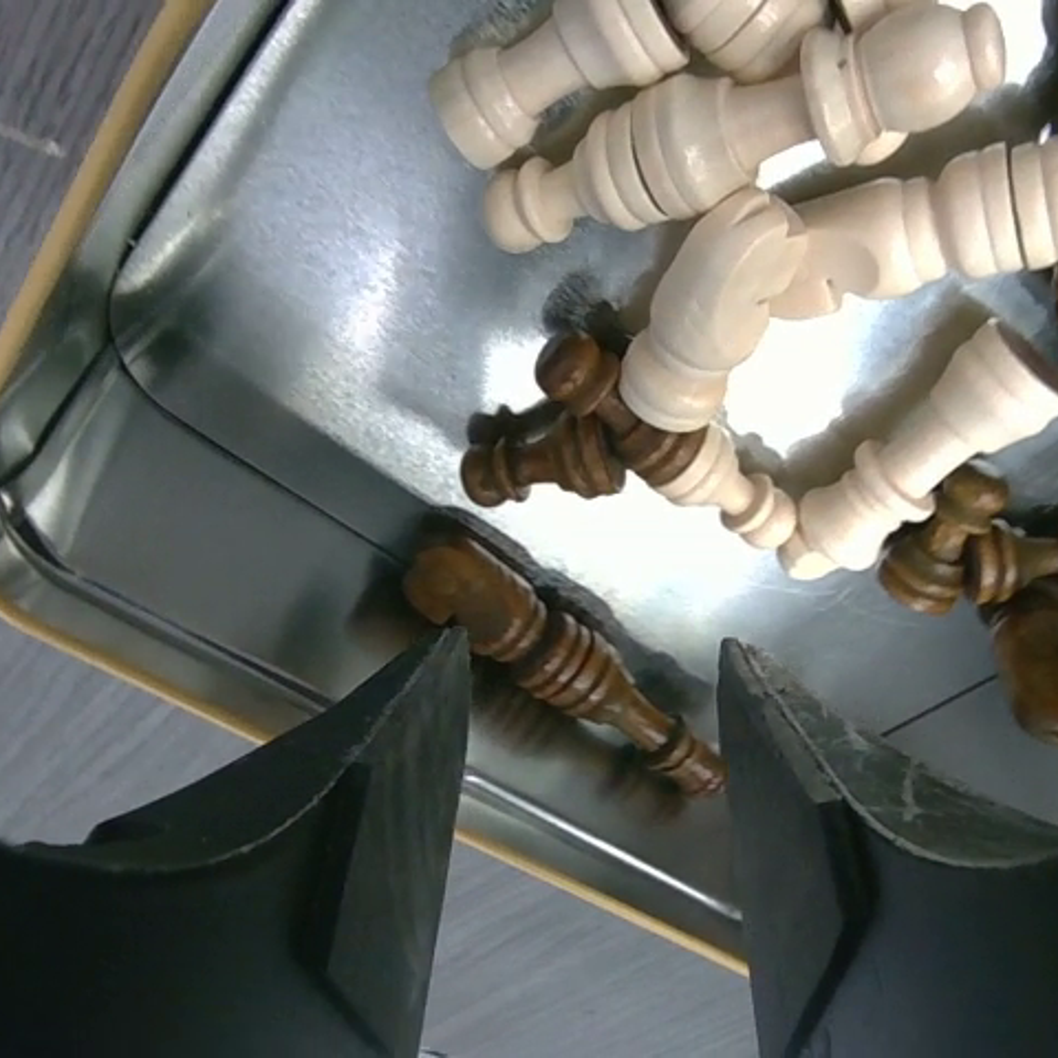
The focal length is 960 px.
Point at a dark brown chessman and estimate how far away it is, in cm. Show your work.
Pixel: (466, 589)
Edges: (546, 702), (597, 633)
Span in pixels = √((597 − 546)² + (702 − 633)²) = 86 px
Actual span ≈ 1.7 cm
Depth = focal length × actual span ÷ span in pixels = 960 × 1.7 ÷ 86 = 19.0 cm
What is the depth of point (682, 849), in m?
0.197
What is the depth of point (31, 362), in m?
0.119
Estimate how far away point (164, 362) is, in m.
0.162
